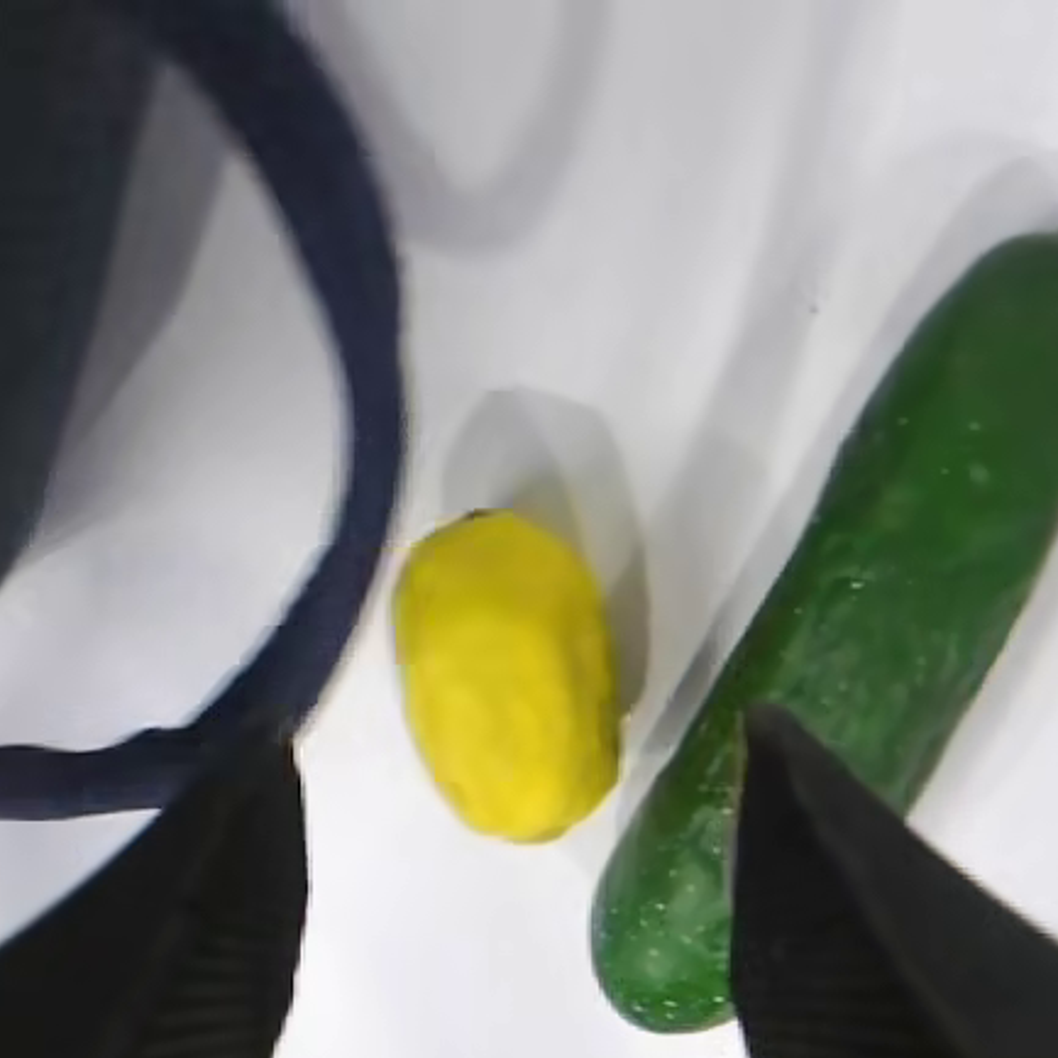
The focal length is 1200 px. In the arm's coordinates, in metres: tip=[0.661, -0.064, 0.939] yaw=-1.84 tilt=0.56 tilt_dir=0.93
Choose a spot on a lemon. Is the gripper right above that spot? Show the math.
Lemon: pixel (499, 612)
Going straight down, the gripper lands at: (876, 501)
Gap right in the picture ≈ -0.071 m
Gap up in the picture ≈ -0.024 m
Picture right, in the arm's axes = (cos(yaw), sin(yaw)) = (cos(-1.84), sin(-1.84)) = (-0.266, -0.964)
Picture up, in the arm's axes = (-sin(yaw), cos(yaw)) = (0.964, -0.266)
Move = gap right × picture right + gap up × picture up = -0.071 × (-0.266, -0.964) + (-0.024) × (0.964, -0.266) = (-0.004, 0.075) m
Target = tip + move = (0.661, -0.064) + (-0.004, 0.075) = (0.657, 0.011) m
Distance to move = √((-0.004)² + 0.075²) = 0.075 m
Lined up (within 0.02 m)? 0.075 ≥ 0.02, so no
